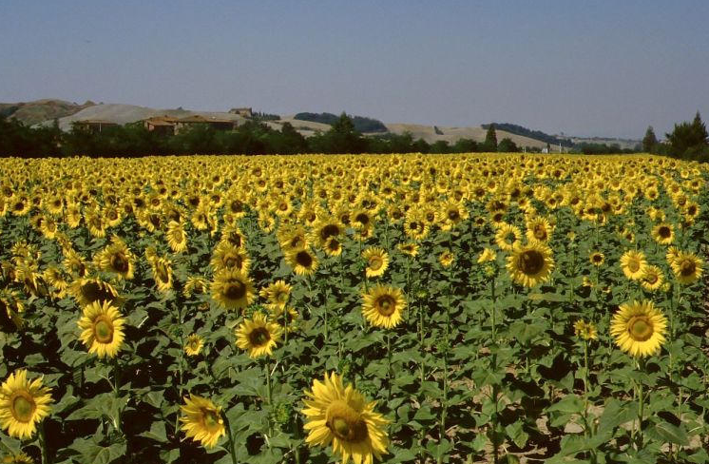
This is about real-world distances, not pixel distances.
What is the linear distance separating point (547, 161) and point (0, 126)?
42231mm

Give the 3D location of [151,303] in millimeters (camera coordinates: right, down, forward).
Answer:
(-2214, 783, 6289)

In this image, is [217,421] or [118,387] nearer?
[217,421]

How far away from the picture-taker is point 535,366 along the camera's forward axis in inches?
213

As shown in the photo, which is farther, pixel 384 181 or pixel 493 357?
pixel 384 181

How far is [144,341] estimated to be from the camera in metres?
6.12

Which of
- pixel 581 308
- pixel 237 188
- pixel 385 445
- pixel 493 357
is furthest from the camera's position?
pixel 237 188

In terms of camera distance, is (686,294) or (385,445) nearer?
(385,445)

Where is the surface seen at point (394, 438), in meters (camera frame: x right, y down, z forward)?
(0.34, 1.72, 4.78)

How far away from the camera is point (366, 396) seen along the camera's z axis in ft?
11.1

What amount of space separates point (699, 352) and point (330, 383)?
502 cm

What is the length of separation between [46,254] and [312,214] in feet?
15.2

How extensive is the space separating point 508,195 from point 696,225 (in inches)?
141

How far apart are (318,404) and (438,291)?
605cm

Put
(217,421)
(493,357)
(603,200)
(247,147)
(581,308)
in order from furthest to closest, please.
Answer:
(247,147)
(603,200)
(581,308)
(493,357)
(217,421)

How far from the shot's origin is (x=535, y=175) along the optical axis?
56.7ft

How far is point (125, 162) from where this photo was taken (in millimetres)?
28098

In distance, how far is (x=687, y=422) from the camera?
17.2 feet

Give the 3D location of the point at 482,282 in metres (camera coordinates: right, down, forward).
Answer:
(1.82, 0.72, 8.14)

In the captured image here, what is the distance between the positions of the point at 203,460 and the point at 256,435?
28.0 inches

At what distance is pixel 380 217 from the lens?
11963 mm

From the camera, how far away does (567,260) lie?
9.01 meters

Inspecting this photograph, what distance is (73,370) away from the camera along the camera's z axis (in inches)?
216
